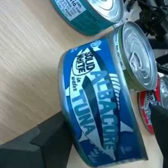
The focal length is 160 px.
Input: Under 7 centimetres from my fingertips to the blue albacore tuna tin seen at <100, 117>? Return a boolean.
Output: true
